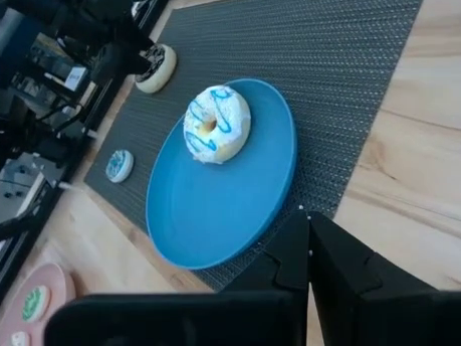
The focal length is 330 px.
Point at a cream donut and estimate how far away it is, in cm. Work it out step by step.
Location: (217, 121)
Edges: (217, 85), (217, 163)
Span in pixels = 163 - 85 = 78 px
Actual span ≈ 8.0 cm
Distance from the camera = focal length · actual span / span in pixels = 330 · 8.0 / 78 = 33.8 cm
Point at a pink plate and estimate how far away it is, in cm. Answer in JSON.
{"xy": [49, 276], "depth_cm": 47.7}
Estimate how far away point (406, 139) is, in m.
0.248
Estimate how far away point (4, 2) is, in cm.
40.2
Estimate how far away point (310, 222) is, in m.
0.095
